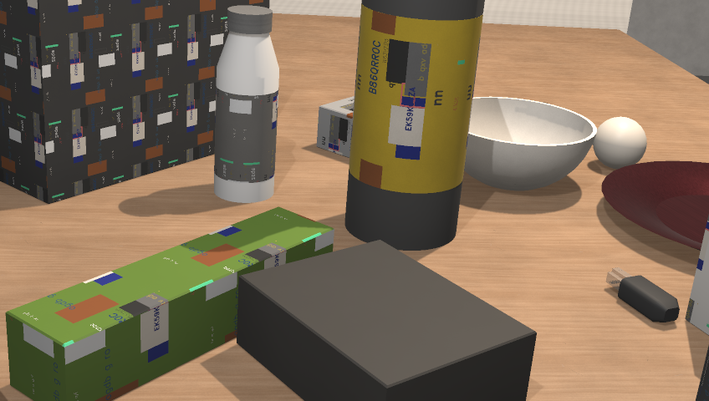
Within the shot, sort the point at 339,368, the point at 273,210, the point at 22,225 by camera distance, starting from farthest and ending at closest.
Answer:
the point at 22,225
the point at 273,210
the point at 339,368

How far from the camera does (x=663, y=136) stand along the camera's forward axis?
2.996 ft

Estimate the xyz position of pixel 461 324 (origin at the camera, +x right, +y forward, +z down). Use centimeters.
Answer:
(5.1, 47.2, 5.9)

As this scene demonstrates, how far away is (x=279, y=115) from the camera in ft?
2.906

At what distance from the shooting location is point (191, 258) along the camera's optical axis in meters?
0.516

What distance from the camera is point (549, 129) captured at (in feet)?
2.644

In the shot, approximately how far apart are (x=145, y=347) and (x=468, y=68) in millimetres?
267

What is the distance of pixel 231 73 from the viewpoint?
66.1 centimetres

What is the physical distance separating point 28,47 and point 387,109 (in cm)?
23.3

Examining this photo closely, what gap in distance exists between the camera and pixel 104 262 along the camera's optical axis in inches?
23.35

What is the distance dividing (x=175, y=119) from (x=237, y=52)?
0.334ft

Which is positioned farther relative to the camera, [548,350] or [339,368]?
[548,350]

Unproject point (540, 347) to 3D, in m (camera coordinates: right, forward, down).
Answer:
(0.101, 0.538, 0.079)

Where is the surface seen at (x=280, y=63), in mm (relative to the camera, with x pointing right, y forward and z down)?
(-79, 1056, -146)

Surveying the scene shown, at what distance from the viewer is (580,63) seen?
1154 millimetres

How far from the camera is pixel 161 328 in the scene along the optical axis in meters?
0.475

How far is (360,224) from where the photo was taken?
64.7 cm

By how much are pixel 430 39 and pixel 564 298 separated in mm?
174

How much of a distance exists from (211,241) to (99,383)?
0.364 ft

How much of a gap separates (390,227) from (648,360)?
18.2cm

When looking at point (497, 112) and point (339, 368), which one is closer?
point (339, 368)

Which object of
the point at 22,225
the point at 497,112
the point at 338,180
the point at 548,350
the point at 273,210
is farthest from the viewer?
the point at 497,112

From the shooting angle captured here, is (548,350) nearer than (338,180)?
Yes
